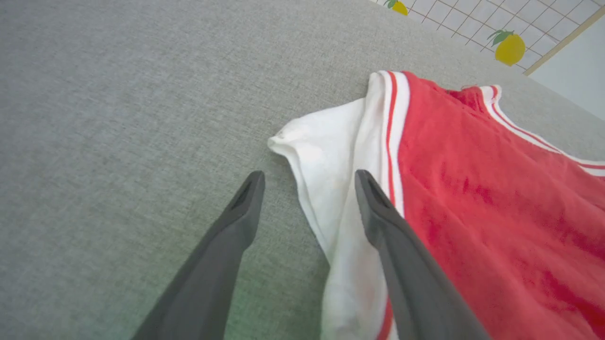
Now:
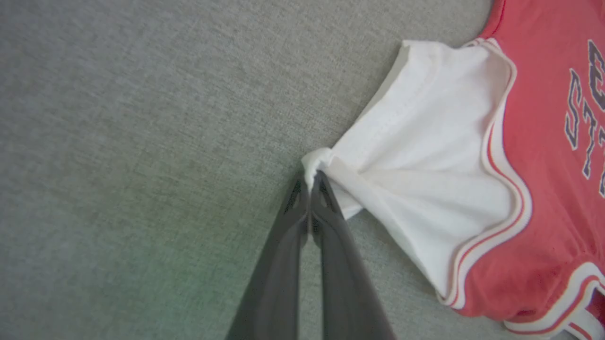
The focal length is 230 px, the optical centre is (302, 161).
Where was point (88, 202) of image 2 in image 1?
out of view
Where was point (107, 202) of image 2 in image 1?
out of view
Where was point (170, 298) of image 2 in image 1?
out of view
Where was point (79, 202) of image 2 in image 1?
out of view
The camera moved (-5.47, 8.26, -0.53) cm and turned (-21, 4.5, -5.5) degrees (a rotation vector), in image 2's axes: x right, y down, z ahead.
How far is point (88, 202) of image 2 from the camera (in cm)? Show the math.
Match in image 1: out of view, so can't triangulate
Depth by eye ~ 8.3 cm
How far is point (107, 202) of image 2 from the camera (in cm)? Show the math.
Match in image 1: out of view, so can't triangulate
Depth by eye ~ 8.4 cm
